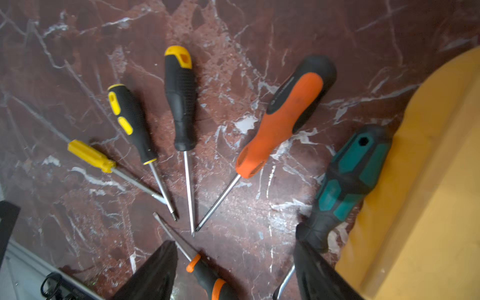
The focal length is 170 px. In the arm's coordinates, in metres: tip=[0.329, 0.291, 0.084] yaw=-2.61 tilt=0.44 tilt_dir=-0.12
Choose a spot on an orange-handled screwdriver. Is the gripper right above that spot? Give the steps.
Orange-handled screwdriver: at (283, 116)
Spot straight below the gripper: (262, 191)
Offset right in the picture: about 0.017 m
Offset up in the picture: about 0.067 m
Picture right, in the arm's axes = (cos(yaw), sin(yaw)) = (cos(-2.61), sin(-2.61)) = (-0.862, -0.507)
Picture up, in the arm's axes = (-sin(yaw), cos(yaw)) = (0.507, -0.862)
Move = offset right * picture right + offset up * picture up = 0.017 * (-0.862, -0.507) + 0.067 * (0.507, -0.862) = (0.019, -0.066) m
Target = tip + move = (0.329, 0.291) + (0.019, -0.066) = (0.348, 0.225) m
Distance to move = sqrt(0.019^2 + (-0.066)^2) = 0.069 m
Lined up (within 0.02 m)? 0.069 >= 0.02, so no
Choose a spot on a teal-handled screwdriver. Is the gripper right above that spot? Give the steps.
Teal-handled screwdriver: at (348, 182)
Spot straight below the gripper: (262, 191)
Offset right in the picture: about 0.062 m
Offset up in the picture: about 0.027 m
Picture right, in the arm's axes = (cos(yaw), sin(yaw)) = (cos(-2.61), sin(-2.61)) = (-0.862, -0.507)
Picture up, in the arm's axes = (-sin(yaw), cos(yaw)) = (0.507, -0.862)
Move = offset right * picture right + offset up * picture up = 0.062 * (-0.862, -0.507) + 0.027 * (0.507, -0.862) = (-0.040, -0.055) m
Target = tip + move = (0.329, 0.291) + (-0.040, -0.055) = (0.289, 0.236) m
Distance to move = sqrt((-0.040)^2 + (-0.055)^2) = 0.068 m
Lined up (within 0.02 m)? 0.068 >= 0.02, so no
